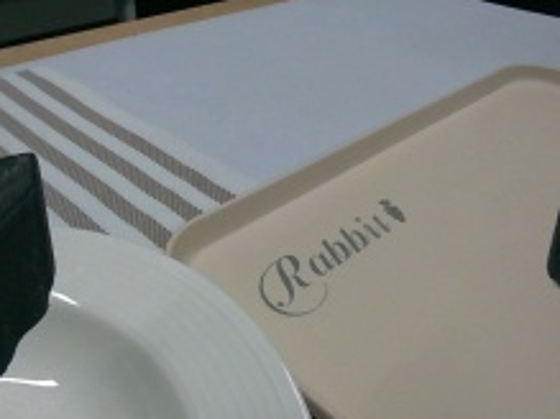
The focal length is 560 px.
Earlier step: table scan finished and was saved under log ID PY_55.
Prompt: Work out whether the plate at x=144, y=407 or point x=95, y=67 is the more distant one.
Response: Point x=95, y=67

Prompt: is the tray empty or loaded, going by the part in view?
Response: empty

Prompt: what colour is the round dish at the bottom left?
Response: white

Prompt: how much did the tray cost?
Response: can't tell from the photo

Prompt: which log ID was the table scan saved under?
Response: The table scan was saved under log ID PY_55.

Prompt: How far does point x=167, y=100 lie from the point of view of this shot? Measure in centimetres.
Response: About 39.9cm

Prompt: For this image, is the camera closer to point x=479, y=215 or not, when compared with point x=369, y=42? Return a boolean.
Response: True

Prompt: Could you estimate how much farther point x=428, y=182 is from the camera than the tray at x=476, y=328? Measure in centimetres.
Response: About 9.3cm

